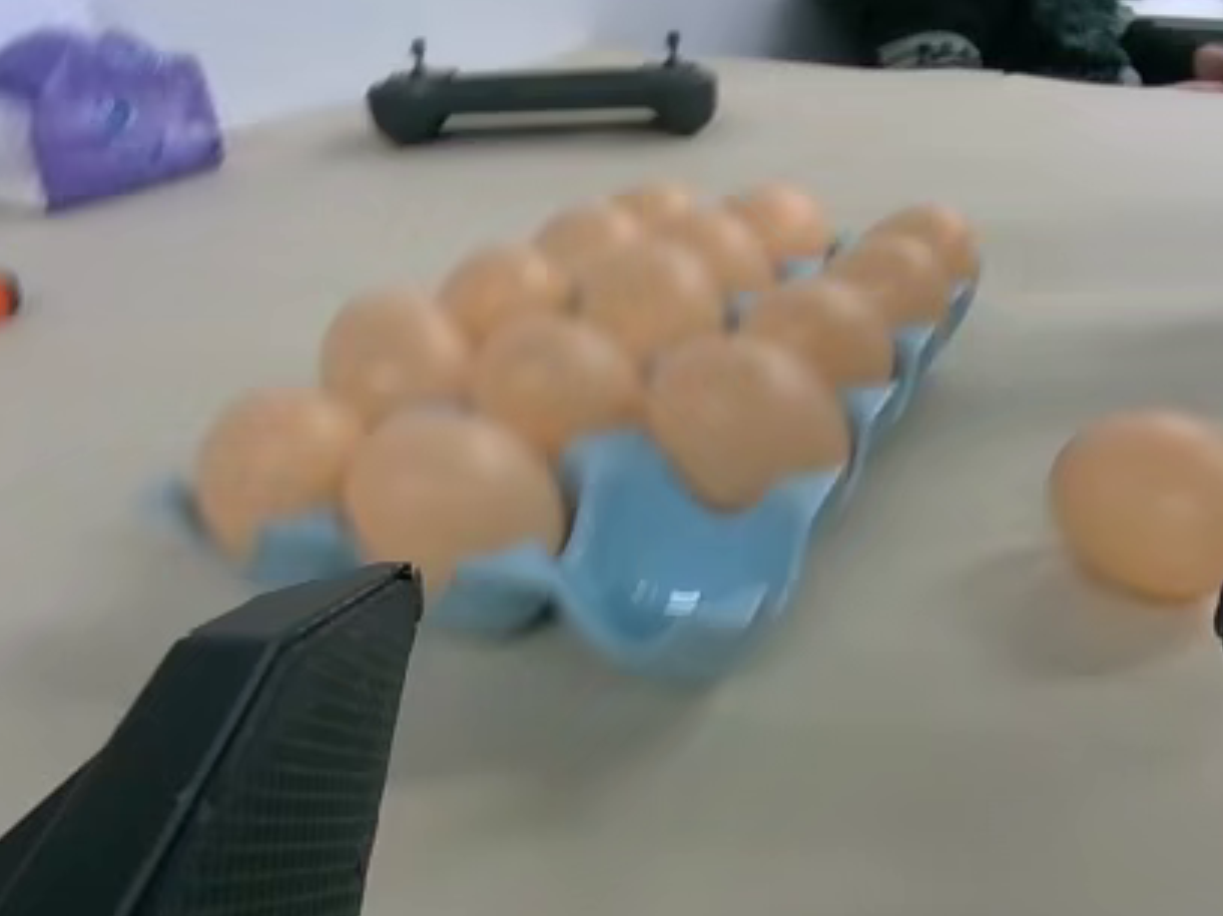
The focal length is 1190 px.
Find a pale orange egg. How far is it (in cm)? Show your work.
Pixel: (274, 454)
Edges: (196, 505), (351, 412)
Size in the image = √((351 - 196)² + (505 - 412)²) = 181 px
True size ≈ 3.7 cm
Distance from the camera = focal length × true size / size in the image = 1190 × 3.7 / 181 = 24.3 cm
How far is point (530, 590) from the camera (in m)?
0.22
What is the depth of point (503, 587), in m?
0.22
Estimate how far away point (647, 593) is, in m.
0.23
